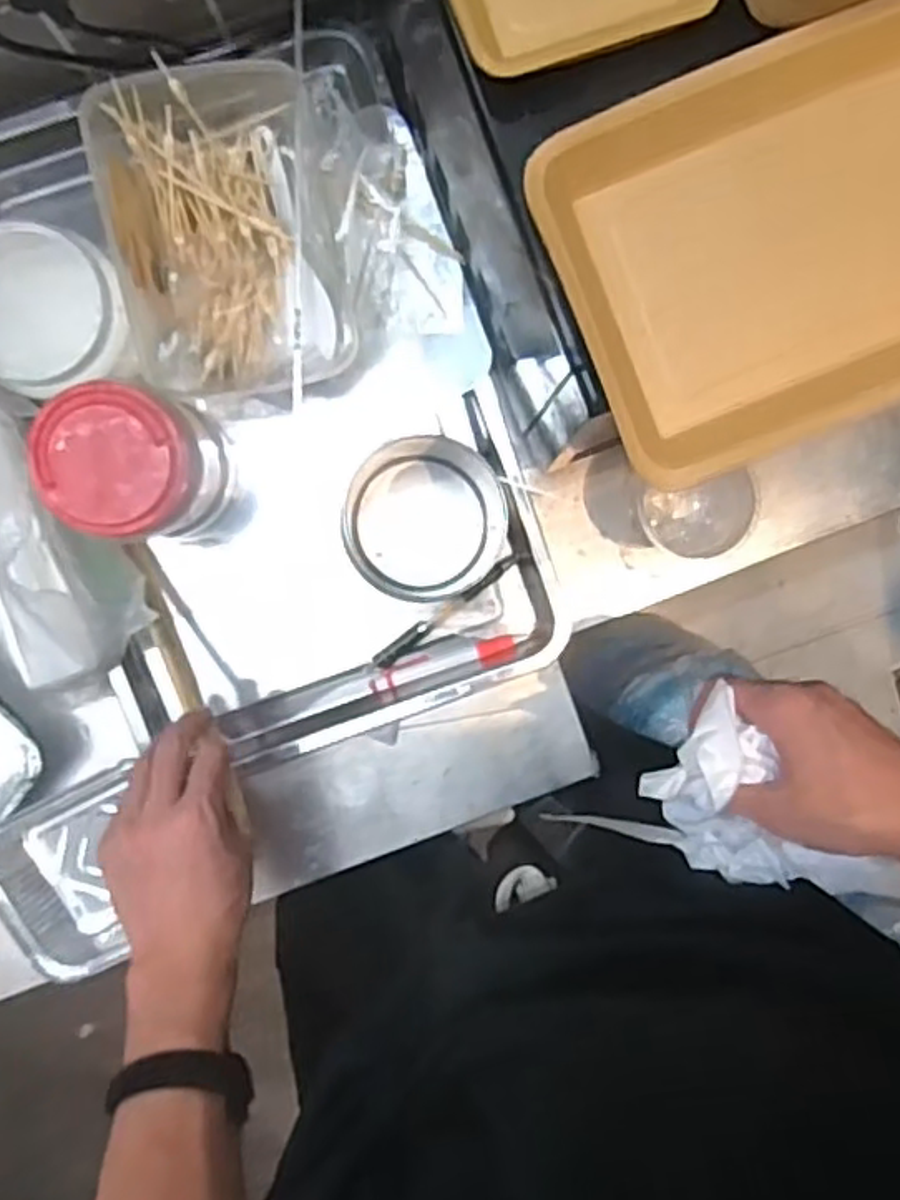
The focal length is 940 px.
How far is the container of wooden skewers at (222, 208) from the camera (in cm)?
64.5
